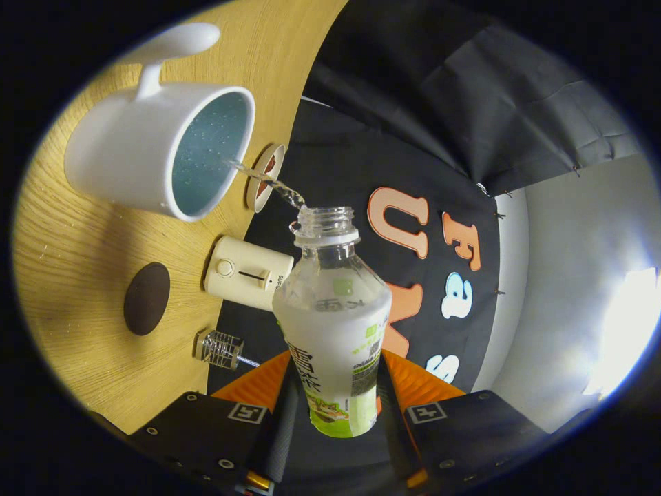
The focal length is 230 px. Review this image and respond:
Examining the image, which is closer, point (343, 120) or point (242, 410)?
point (242, 410)

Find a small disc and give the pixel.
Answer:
(266, 176)

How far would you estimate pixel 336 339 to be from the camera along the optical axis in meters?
0.086

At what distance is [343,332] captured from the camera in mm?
85

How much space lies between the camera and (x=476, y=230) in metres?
1.062

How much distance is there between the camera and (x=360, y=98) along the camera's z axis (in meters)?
0.785

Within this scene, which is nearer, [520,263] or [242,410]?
[242,410]

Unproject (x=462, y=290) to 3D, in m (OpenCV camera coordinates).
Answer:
(0.601, 0.217, 0.891)

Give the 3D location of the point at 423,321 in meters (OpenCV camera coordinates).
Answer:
(0.345, 0.313, 0.753)

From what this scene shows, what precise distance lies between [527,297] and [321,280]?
8.832 feet

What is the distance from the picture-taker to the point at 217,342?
0.363 m

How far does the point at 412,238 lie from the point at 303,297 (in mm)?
819

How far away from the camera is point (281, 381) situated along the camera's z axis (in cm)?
9.7

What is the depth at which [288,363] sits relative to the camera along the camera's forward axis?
0.392 feet

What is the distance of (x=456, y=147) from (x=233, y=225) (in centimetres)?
115.7

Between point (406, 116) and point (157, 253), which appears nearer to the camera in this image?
point (157, 253)

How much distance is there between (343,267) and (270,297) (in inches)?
11.67

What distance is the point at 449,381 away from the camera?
0.750m
